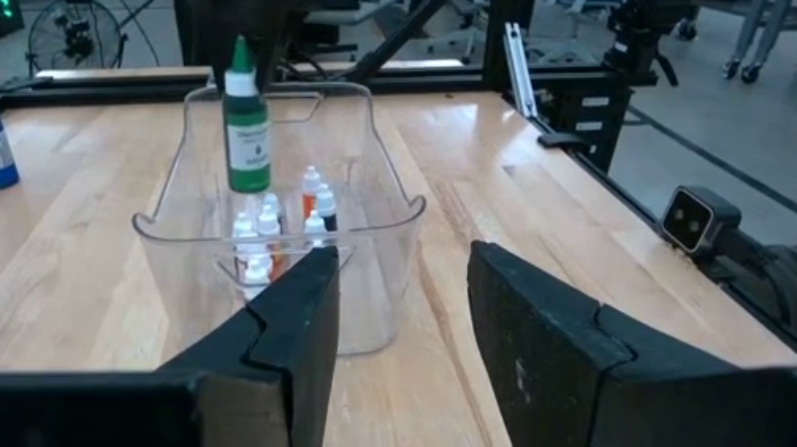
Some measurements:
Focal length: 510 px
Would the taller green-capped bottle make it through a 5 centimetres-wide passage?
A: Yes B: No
A
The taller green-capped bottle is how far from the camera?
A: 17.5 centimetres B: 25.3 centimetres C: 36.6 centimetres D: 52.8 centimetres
C
